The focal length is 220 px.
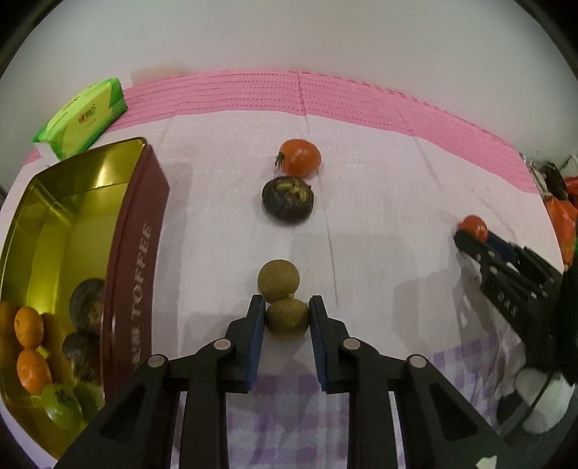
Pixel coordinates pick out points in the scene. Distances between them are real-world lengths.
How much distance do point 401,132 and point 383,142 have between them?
0.05 metres

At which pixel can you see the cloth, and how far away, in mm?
(379, 224), 167 mm

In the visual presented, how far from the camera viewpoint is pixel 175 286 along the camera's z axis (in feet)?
0.43

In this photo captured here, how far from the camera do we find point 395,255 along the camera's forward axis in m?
0.16

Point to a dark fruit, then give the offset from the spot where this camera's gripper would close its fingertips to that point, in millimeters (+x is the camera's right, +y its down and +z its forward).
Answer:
[288,200], offset (1, -63, 13)

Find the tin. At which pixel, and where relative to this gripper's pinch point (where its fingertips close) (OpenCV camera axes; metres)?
(145,224), offset (-0.092, -0.048, -0.008)

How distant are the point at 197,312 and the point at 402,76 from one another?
0.46 meters

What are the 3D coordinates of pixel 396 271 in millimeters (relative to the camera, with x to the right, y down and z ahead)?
(80, 20, 151)

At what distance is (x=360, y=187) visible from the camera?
18.2 centimetres

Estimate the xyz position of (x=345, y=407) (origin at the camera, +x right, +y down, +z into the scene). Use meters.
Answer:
(0.036, 0.100, 0.107)

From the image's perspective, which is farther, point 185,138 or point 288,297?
point 185,138

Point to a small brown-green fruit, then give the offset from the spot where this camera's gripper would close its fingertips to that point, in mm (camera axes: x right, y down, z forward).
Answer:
[288, 318], offset (1, 2, -22)

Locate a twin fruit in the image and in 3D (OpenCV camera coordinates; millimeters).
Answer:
(278, 280), at (-5, 19, 116)

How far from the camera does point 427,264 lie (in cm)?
15.6

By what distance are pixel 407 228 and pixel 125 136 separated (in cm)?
32.2

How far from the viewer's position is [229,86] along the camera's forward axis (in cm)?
24.8

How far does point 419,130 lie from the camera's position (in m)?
0.25

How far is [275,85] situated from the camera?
0.26 m

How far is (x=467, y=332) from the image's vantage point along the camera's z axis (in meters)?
0.13

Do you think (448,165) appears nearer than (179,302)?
No

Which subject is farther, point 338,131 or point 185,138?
point 338,131

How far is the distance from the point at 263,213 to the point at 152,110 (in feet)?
0.77

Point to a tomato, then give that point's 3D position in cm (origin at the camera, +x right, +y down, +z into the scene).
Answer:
(300, 157), at (1.0, -6.6, 15.9)
